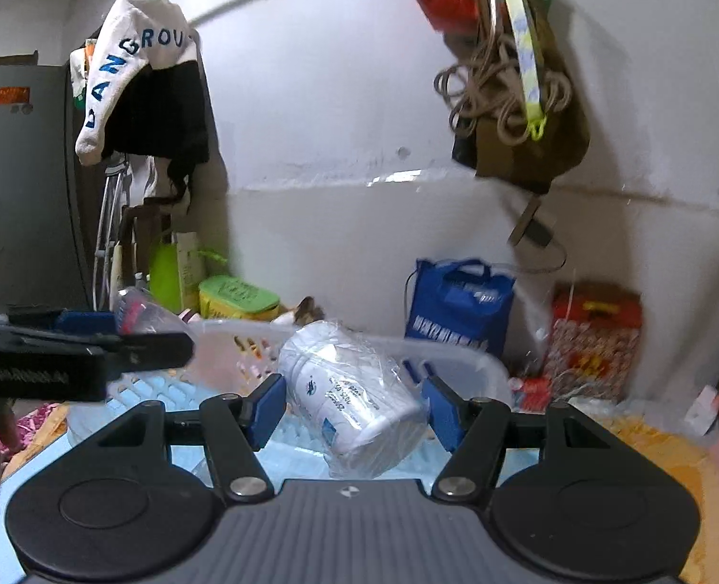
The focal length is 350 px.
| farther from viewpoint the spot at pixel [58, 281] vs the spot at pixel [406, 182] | the spot at pixel [58, 281] |
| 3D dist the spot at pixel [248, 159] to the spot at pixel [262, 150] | 6.6 cm |
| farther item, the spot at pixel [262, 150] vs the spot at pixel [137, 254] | the spot at pixel [137, 254] |
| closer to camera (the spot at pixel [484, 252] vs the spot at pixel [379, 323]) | the spot at pixel [484, 252] |
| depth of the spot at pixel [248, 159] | 107.2 cm |
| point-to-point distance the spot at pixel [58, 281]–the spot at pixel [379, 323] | 218.0 cm |
